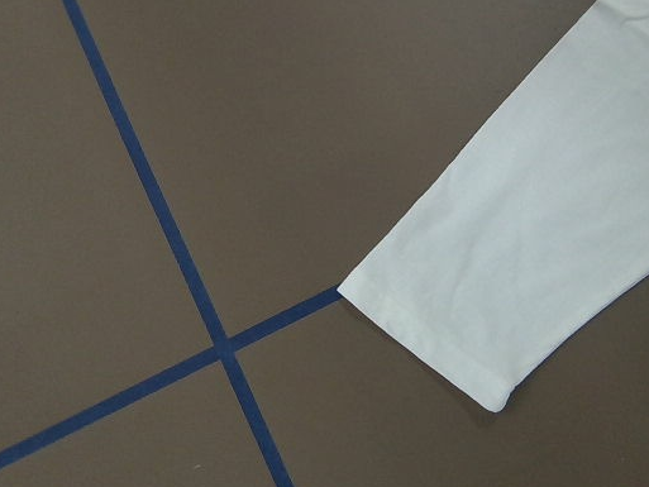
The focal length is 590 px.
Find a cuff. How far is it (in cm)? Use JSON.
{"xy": [423, 339], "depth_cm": 39.1}
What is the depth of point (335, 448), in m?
0.377
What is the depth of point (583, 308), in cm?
39.4
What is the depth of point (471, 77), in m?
0.434
